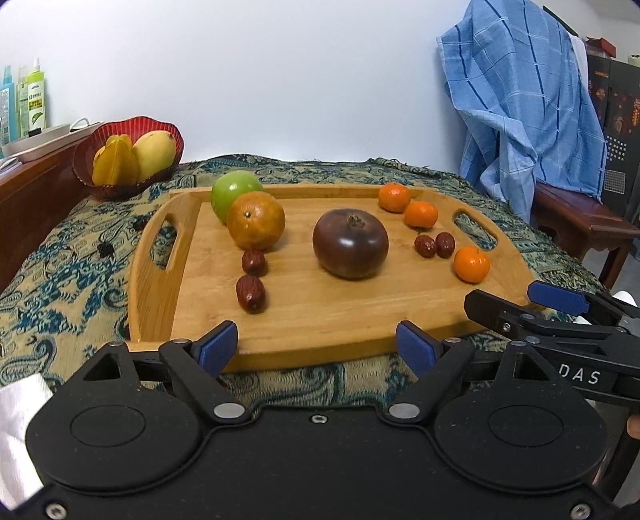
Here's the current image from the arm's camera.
Could you figure out which of the blue cloth at x=520, y=100 and the surface at x=122, y=312 is farther away?

The blue cloth at x=520, y=100.

Distance from the blue cloth at x=520, y=100 to the dark purple round fruit at x=350, y=244? A rough figure will do.

Around 690 millimeters.

How far away does the surface at x=331, y=230 sit from the point where this was shot? A rough figure will do.

Around 241 millimeters.

Please tell me the depth of the dark purple round fruit at x=350, y=244 as seen from the camera. A rough figure will do.

Around 235 millimeters.

